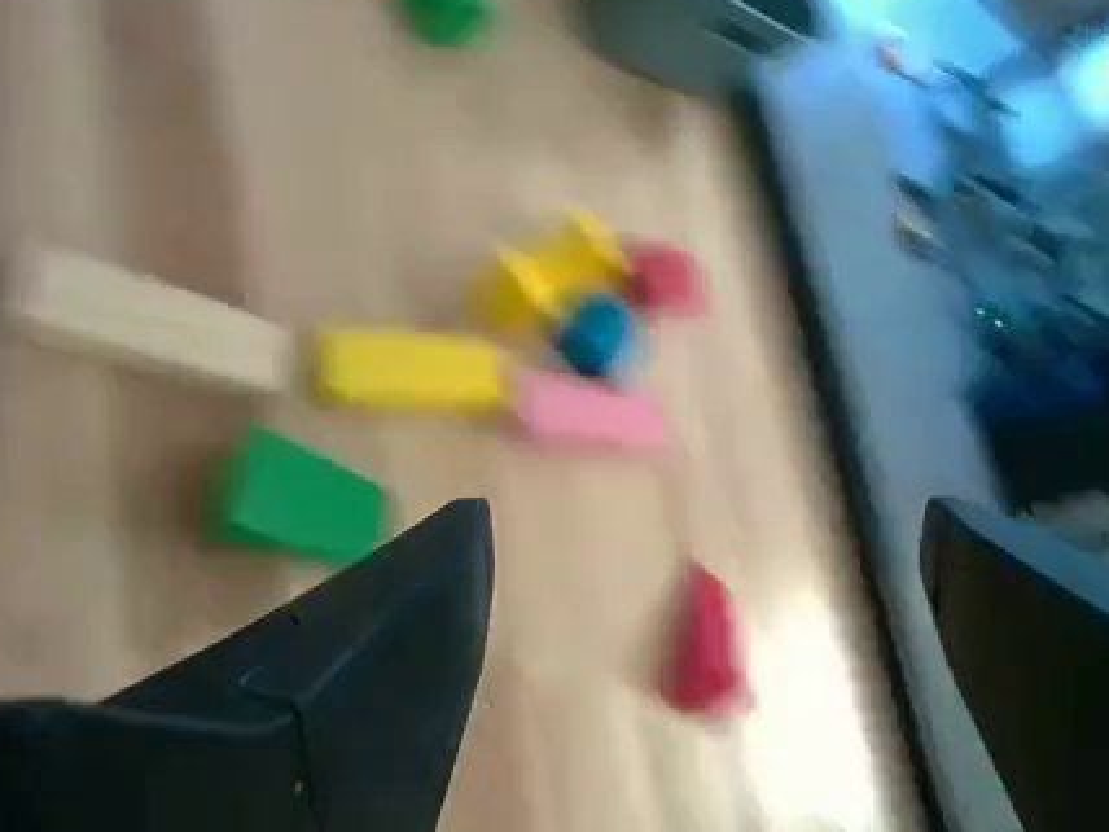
In camera directions, the pink bar at (x=573, y=413) must be moved to the green wedge block at (x=301, y=506) by 0.074m to the left, 0.025m down and 0.094m back.
Horizontal move in the image needed to bring the yellow block at (x=382, y=369) to the pink bar: right.
Toward the green wedge block at (x=301, y=506), the yellow block at (x=382, y=369) must move in the image in this vertical direction: down.
